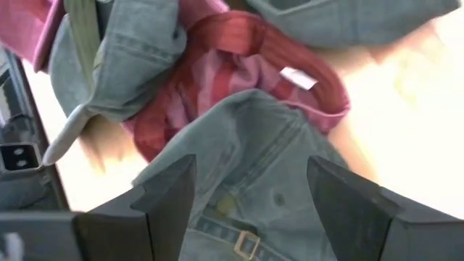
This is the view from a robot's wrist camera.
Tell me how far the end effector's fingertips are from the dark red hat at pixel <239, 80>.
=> About 12 cm
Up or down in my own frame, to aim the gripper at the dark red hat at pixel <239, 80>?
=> Up
